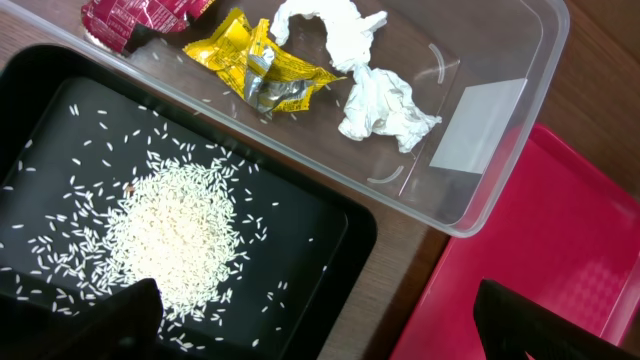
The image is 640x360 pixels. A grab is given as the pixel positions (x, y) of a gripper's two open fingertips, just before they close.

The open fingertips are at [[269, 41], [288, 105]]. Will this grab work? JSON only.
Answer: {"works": false, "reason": "too_narrow"}

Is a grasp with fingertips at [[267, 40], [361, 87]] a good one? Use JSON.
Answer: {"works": false, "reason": "finger_hits_object"}

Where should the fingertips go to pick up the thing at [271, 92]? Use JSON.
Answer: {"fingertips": [[232, 36], [318, 116]]}

